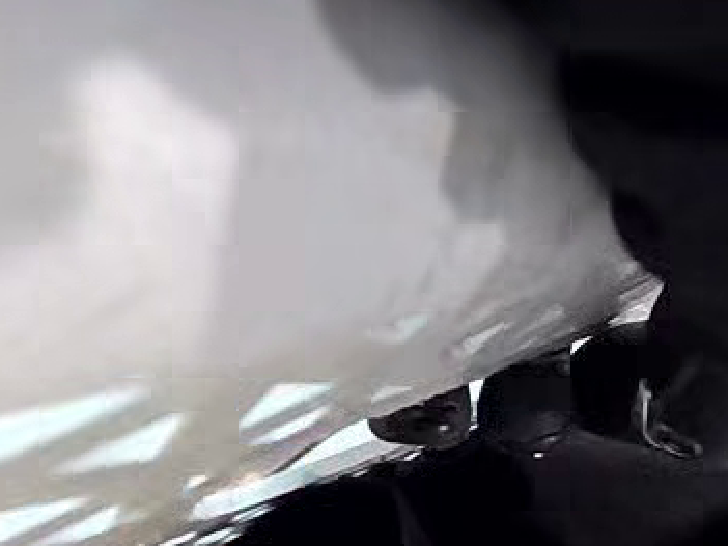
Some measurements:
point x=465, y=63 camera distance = 2.1 in.
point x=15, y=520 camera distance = 2.8 in.
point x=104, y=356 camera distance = 2.1 in.
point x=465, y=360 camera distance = 3.6 in.
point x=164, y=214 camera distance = 2.0 in.
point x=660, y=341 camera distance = 3.4 in.
